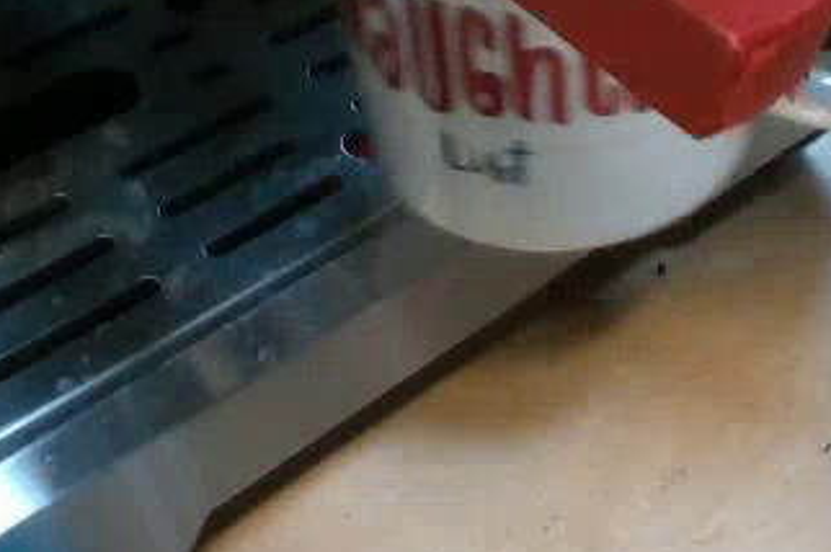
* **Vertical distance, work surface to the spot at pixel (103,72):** 0.06 metres
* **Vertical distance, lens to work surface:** 0.29 metres
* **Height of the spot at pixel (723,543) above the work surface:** 0.00 metres
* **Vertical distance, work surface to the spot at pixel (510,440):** 0.00 metres
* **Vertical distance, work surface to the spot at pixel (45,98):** 0.06 metres
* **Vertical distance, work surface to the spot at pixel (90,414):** 0.06 metres
